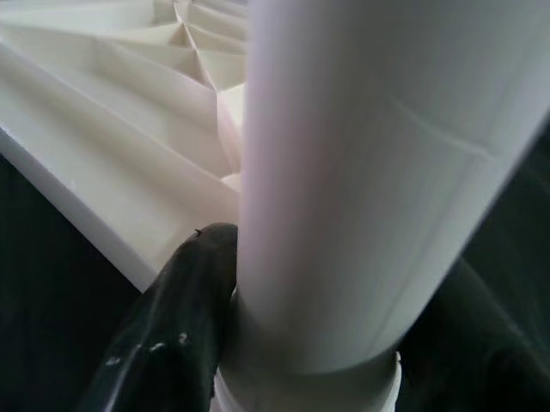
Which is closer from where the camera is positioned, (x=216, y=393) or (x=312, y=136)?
(x=312, y=136)

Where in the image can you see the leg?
(361,172)

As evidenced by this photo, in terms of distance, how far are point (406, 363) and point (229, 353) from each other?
0.034m

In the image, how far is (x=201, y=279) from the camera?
63 millimetres

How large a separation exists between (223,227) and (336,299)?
0.034 m

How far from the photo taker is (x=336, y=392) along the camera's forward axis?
63 millimetres

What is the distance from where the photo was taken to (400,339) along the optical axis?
0.200 ft

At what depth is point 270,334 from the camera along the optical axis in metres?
0.060

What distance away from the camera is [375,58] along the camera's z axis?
4.5 centimetres

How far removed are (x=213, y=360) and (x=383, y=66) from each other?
54 millimetres

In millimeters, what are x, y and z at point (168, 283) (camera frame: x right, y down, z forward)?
(-19, 15, 63)

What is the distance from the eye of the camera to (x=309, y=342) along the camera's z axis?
58mm

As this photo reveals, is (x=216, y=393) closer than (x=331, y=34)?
No

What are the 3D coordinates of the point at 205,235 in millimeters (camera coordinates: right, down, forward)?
(-15, 7, 76)

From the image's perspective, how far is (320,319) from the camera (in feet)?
0.183

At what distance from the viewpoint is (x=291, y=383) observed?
63 millimetres
